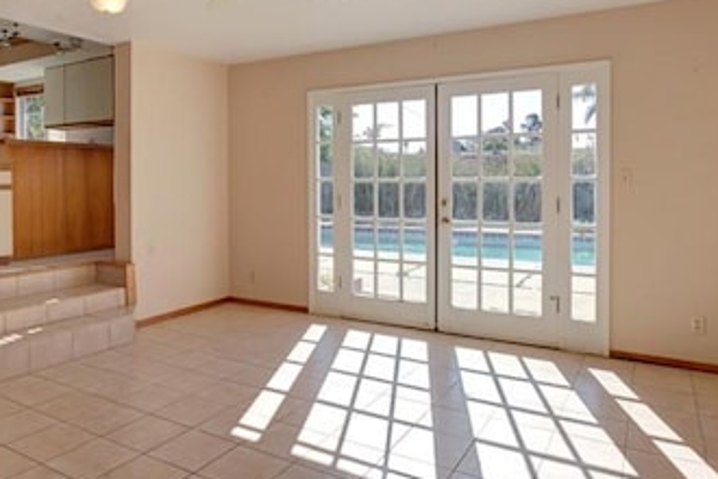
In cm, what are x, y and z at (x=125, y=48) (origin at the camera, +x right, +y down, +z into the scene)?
(-196, -159, 446)

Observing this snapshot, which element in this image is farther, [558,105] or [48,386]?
[558,105]

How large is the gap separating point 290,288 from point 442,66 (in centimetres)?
244

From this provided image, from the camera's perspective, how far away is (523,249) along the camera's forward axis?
14.3ft

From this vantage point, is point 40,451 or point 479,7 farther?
point 479,7

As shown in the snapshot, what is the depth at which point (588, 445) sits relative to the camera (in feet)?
9.51

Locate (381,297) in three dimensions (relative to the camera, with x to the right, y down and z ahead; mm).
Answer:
(168, 474, 5035)

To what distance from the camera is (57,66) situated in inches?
215

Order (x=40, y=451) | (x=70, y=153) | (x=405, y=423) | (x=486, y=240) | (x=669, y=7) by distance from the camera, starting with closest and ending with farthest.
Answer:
(x=40, y=451), (x=405, y=423), (x=669, y=7), (x=486, y=240), (x=70, y=153)

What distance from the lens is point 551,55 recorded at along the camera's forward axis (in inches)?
163

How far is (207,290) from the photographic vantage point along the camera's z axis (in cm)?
552

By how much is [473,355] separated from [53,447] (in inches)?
107

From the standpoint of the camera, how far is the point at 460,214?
15.0 feet

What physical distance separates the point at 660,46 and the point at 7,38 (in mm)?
5741

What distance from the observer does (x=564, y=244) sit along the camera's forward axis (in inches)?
167

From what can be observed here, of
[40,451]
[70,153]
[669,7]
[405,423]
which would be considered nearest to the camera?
[40,451]

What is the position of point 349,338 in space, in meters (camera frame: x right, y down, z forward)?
(-0.10, 0.75, 4.57)

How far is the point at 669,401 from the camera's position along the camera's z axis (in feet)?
11.3

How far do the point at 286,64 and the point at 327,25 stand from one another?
1.17 metres

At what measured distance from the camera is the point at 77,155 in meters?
5.46

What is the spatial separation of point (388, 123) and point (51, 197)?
10.7ft

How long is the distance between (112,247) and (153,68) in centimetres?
213

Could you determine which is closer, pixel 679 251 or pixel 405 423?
pixel 405 423
